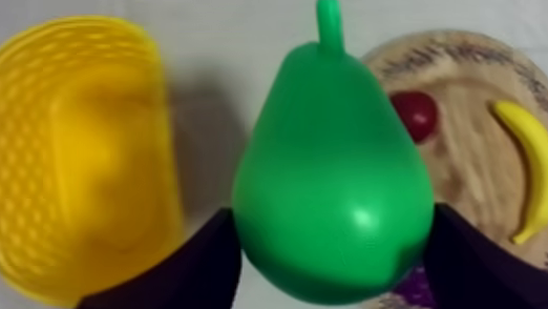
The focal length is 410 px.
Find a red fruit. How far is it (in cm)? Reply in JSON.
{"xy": [413, 103], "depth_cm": 36.6}
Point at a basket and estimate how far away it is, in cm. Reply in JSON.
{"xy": [77, 176], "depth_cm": 36.7}
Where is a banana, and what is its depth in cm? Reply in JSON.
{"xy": [530, 131], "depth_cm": 39.1}
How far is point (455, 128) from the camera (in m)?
0.417
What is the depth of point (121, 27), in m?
0.283
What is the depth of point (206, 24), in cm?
39.7
